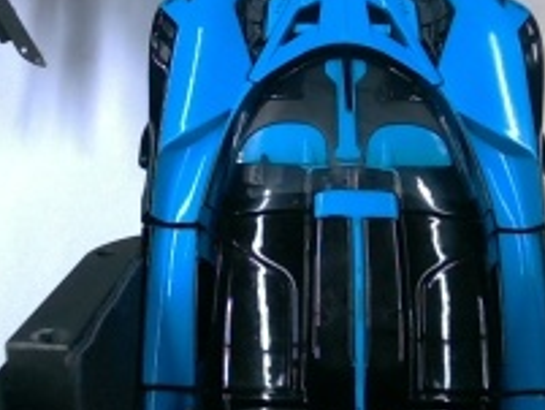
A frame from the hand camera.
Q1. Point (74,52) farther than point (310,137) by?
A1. approximately 27.4cm

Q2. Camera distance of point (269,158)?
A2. approximately 8.7cm

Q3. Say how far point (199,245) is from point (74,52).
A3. approximately 31.3cm

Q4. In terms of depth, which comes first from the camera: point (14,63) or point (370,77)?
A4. point (370,77)

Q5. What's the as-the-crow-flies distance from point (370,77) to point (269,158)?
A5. approximately 2.0cm

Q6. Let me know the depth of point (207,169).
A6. approximately 8.6cm

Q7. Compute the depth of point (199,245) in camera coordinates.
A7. approximately 8.4cm

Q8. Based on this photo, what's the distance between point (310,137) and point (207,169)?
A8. approximately 1.6cm

